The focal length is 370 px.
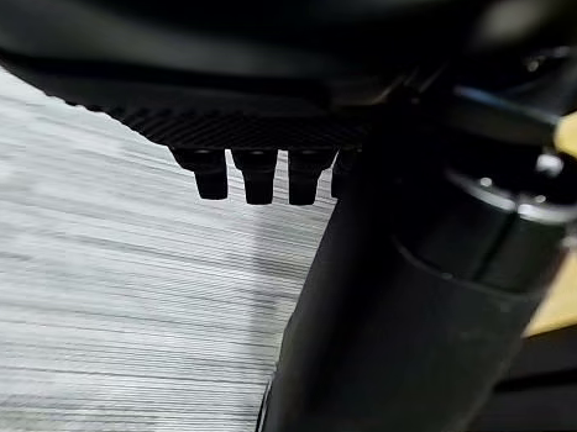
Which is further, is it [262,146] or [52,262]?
[52,262]

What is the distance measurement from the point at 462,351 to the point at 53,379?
627mm

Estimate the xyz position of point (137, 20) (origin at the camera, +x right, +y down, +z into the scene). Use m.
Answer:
(-0.019, -0.024, 0.048)

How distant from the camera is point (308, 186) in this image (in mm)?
159

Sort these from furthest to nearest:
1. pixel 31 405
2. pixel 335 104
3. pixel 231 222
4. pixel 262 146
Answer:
pixel 231 222 → pixel 31 405 → pixel 262 146 → pixel 335 104

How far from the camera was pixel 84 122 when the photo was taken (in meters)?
0.766

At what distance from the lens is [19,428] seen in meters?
0.477

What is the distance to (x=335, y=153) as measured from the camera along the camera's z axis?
0.116 metres

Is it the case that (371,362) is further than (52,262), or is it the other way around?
(52,262)

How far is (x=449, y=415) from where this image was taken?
0.219ft

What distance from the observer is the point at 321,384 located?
7.2 cm

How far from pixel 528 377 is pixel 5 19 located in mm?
416

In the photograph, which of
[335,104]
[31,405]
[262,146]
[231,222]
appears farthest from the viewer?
[231,222]

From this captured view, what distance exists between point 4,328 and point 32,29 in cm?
64.1

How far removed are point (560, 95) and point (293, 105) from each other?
3.7cm

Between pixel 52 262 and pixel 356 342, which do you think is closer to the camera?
pixel 356 342

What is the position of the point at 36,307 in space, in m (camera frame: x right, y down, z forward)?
(-0.385, 0.141, 0.558)

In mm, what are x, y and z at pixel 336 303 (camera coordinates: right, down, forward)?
(9, 16, 68)

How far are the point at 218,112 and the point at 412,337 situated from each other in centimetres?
5.1

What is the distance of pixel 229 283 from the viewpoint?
696 millimetres

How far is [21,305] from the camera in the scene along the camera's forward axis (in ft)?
1.813

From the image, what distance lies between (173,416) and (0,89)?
69.4cm

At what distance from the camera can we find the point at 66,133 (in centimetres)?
73.7
